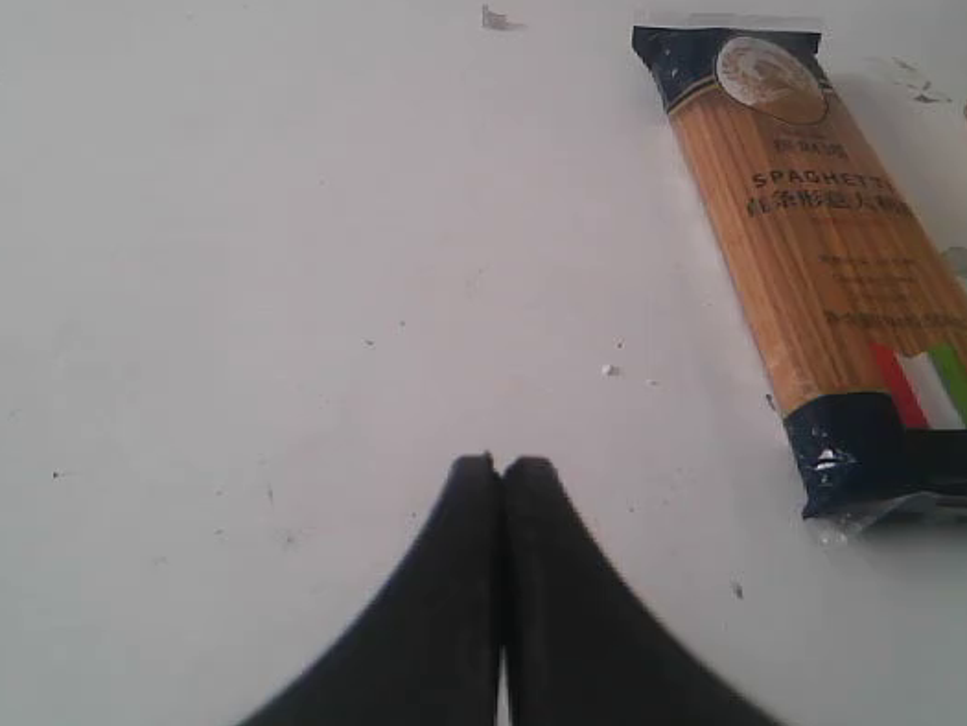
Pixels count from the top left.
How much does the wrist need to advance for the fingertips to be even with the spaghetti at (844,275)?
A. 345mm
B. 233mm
B. 233mm
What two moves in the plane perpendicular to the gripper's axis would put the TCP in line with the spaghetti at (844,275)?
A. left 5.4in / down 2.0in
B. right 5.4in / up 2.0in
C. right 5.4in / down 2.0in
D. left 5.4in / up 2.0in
C. right 5.4in / down 2.0in
